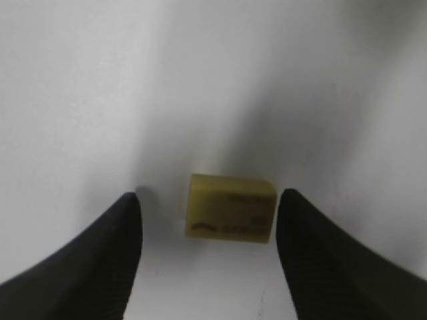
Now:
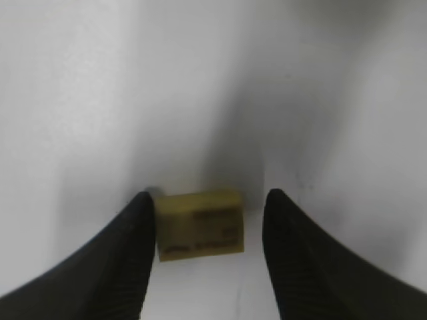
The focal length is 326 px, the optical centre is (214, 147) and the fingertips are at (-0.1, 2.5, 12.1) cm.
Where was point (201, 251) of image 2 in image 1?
[229, 235]
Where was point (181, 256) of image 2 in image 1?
[209, 235]
